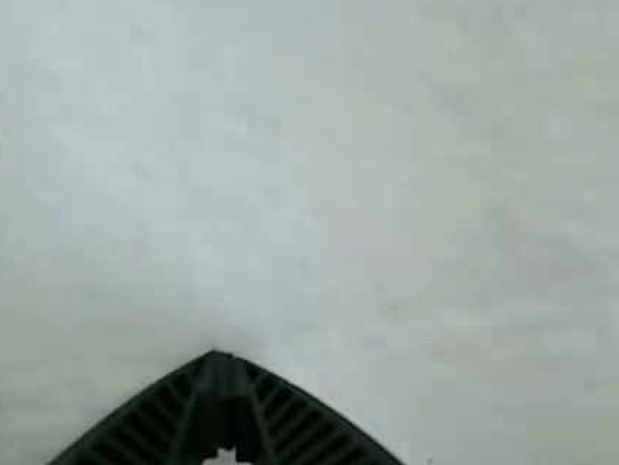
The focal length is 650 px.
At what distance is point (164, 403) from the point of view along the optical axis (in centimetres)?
11.0

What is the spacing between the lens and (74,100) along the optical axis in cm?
13.1

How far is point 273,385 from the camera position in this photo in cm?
11.4

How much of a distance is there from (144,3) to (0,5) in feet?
0.092

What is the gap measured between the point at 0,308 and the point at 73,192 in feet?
0.096

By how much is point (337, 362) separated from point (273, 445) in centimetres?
4.3

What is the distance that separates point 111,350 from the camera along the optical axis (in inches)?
5.34

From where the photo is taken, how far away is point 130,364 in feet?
0.446

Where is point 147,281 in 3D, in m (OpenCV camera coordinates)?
(-0.034, 0.010, 0.135)

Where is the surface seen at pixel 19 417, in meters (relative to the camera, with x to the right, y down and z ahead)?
(-0.062, 0.040, 0.136)

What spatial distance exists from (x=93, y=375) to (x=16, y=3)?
0.076m

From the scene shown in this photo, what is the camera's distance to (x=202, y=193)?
13.4cm

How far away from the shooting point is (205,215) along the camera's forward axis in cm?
13.4

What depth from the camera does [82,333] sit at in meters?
0.135

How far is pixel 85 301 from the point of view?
0.441ft

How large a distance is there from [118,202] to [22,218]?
2.0 centimetres

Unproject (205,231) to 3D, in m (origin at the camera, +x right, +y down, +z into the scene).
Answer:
(-0.021, 0.000, 0.135)
